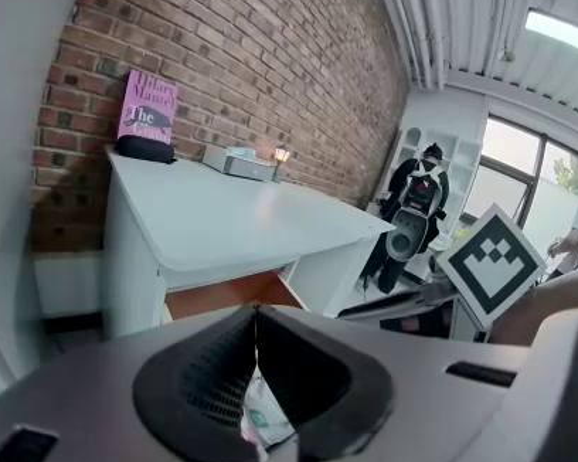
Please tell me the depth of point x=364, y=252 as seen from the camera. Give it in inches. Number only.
45.3
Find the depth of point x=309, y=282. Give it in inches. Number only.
42.7
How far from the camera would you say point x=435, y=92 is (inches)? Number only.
97.5
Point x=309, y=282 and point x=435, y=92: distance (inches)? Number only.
129.7
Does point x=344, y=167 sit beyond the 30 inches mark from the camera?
yes
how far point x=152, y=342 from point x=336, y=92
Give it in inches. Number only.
63.1
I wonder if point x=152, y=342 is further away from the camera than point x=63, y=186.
no
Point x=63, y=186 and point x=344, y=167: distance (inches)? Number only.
76.4
